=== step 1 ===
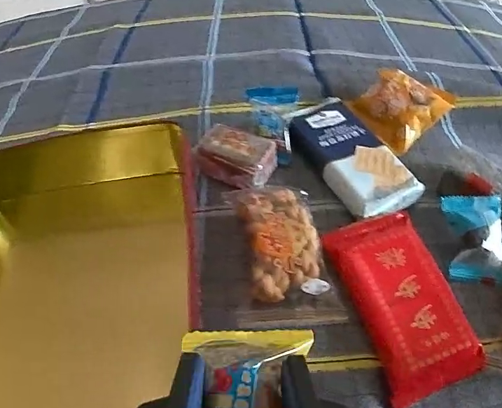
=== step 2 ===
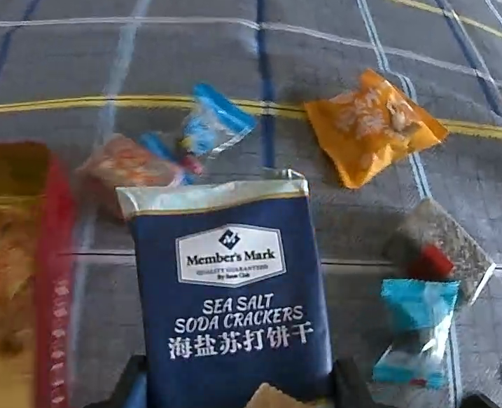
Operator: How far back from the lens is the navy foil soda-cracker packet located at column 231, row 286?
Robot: 115mm
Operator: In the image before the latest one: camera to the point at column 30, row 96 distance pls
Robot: 405mm
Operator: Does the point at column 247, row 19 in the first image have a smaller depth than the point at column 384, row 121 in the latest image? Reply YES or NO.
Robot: NO
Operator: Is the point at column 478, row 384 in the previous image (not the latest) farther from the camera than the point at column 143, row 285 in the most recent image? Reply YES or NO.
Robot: YES
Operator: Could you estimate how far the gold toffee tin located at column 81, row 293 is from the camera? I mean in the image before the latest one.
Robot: 242mm
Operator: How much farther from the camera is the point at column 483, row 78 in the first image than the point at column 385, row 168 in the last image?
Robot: 130mm
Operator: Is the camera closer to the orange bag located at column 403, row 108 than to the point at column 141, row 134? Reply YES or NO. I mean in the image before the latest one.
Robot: NO
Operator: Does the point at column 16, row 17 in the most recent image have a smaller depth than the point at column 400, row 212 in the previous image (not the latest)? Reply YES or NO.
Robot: NO
